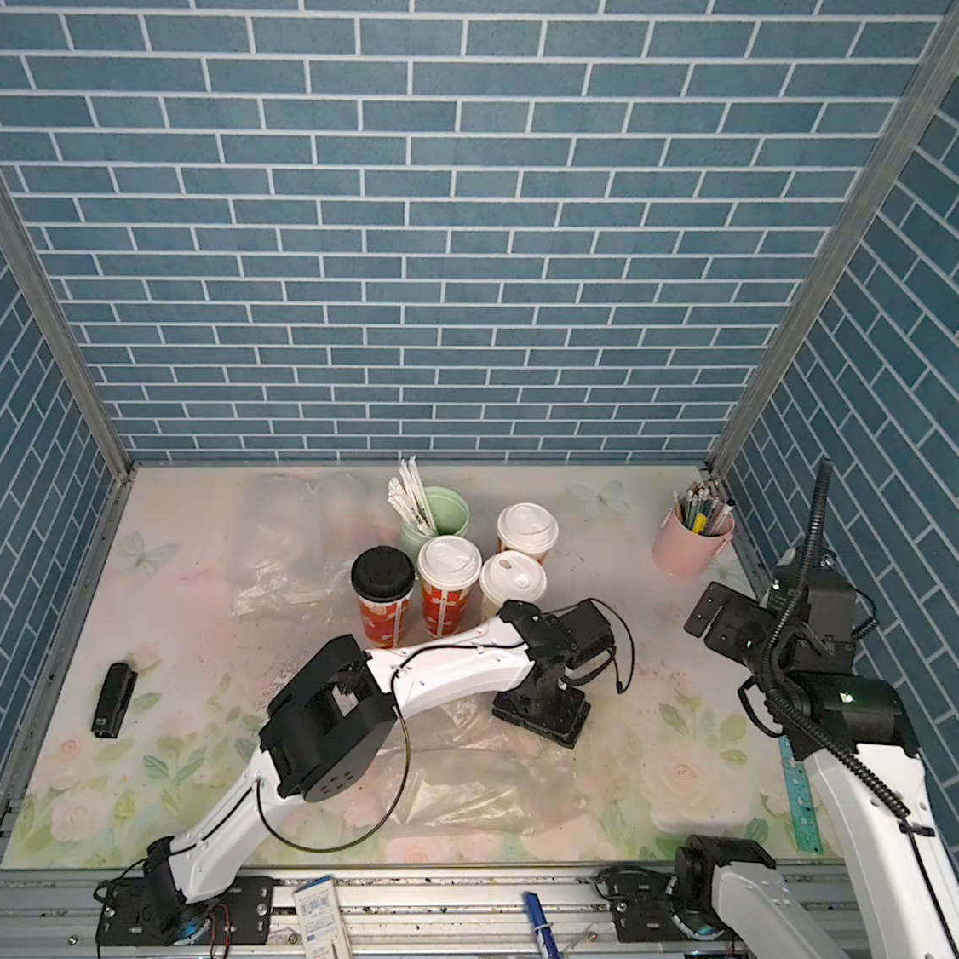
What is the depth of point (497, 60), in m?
0.751
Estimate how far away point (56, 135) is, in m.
0.821
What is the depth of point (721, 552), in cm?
101.1
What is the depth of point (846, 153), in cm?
84.2
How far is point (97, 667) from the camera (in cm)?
96.3
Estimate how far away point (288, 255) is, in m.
0.944
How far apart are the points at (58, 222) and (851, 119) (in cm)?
108.3
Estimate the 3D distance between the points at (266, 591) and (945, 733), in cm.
92.9
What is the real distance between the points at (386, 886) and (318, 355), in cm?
80.4
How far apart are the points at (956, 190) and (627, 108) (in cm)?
39.8
